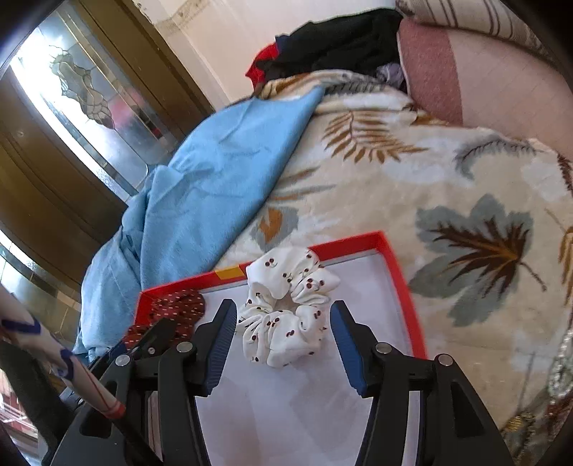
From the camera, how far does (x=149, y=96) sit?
2.036ft

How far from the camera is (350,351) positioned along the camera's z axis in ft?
0.267

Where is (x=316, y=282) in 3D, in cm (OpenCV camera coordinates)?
(2.2, 2.3, 14.1)

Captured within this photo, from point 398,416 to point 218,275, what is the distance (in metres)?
0.181

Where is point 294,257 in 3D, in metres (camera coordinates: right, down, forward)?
(0.008, 0.007, 0.151)

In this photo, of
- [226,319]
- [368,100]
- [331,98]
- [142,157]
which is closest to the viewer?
[226,319]

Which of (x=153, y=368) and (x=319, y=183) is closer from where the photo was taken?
(x=153, y=368)

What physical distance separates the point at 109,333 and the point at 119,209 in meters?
0.698

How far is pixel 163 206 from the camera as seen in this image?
324 millimetres

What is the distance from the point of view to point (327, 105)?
1.059 ft

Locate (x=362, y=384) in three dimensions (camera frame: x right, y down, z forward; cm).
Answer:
(2.8, 4.8, 6.2)

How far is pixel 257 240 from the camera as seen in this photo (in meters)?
0.240

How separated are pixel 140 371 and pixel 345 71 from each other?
50.1 centimetres

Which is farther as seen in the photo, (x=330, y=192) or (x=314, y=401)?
(x=330, y=192)

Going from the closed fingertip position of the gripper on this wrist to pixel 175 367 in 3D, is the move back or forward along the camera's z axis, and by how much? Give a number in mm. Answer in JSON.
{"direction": "back", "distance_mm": 68}

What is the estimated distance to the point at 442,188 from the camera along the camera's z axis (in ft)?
0.606

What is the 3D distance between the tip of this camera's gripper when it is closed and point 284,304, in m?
0.026

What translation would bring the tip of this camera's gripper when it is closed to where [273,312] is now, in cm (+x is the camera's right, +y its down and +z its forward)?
(-0.8, 1.0, 2.3)

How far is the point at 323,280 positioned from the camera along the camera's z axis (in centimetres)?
14.0

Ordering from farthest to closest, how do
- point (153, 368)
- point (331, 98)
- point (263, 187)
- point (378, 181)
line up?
point (331, 98)
point (263, 187)
point (378, 181)
point (153, 368)

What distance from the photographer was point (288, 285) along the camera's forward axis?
0.489ft

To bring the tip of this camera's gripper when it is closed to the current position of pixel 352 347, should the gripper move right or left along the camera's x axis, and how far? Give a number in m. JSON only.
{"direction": "right", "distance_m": 0.027}

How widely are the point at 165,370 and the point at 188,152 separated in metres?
0.521

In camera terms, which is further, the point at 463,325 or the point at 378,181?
the point at 378,181

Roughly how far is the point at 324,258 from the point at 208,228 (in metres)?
0.161

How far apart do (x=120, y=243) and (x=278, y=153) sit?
0.295 m

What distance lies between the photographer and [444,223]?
0.166 m
